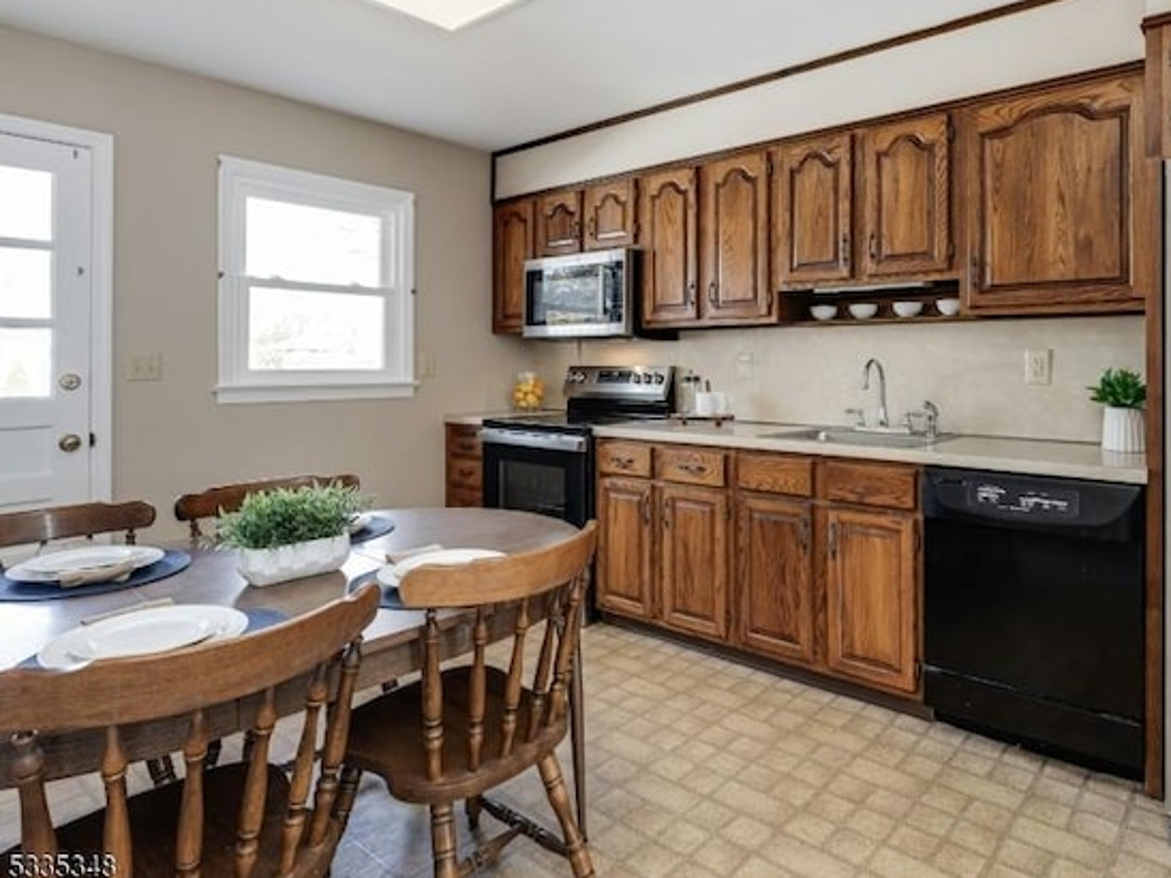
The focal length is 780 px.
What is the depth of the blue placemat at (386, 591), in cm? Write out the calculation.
Edge pixels: (349, 582), (405, 608)
Actual size ≈ 12.4 cm
Size in the image = sqrt((405 - 349)^2 + (608 - 582)^2) = 62 px
Depth = focal length * actual size / size in the image = 780 * 12.4 / 62 = 156.0 cm
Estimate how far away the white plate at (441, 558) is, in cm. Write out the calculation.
Edge pixels: (381, 583), (497, 550)
Actual size ≈ 26.4 cm
Size in the image = sqrt((497 - 381)^2 + (583 - 550)^2) = 121 px
Depth = focal length * actual size / size in the image = 780 * 26.4 / 121 = 170.2 cm
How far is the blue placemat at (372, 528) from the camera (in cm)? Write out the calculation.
Edge pixels: (350, 538), (394, 522)
Actual size ≈ 12.5 cm
Size in the image = sqrt((394 - 350)^2 + (538 - 522)^2) = 47 px
Depth = focal length * actual size / size in the image = 780 * 12.5 / 47 = 207.4 cm
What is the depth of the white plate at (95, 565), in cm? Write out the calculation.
Edge pixels: (10, 567), (161, 559)
Actual size ≈ 33.3 cm
Size in the image = sqrt((161 - 10)^2 + (567 - 559)^2) = 151 px
Depth = focal length * actual size / size in the image = 780 * 33.3 / 151 = 172.0 cm
